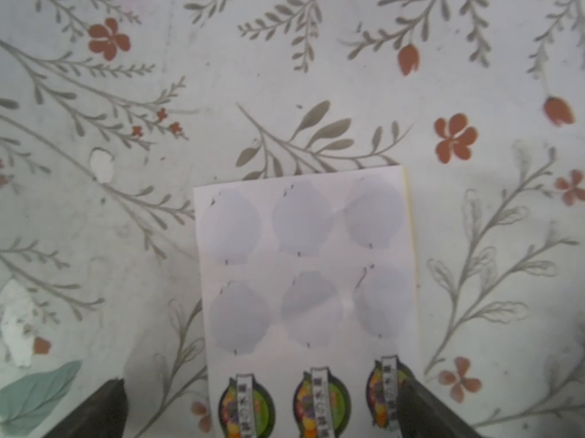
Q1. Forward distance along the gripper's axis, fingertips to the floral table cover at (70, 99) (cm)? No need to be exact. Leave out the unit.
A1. 4

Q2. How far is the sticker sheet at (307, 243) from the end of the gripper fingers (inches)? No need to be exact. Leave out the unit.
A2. 2

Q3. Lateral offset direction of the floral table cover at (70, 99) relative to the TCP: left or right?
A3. left

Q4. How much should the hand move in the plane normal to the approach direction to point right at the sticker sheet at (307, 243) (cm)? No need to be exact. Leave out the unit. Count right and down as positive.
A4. (1, -4)

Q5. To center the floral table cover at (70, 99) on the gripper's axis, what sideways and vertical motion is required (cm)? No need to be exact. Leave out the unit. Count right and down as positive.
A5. (-7, -8)

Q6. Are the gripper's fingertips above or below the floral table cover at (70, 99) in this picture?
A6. below

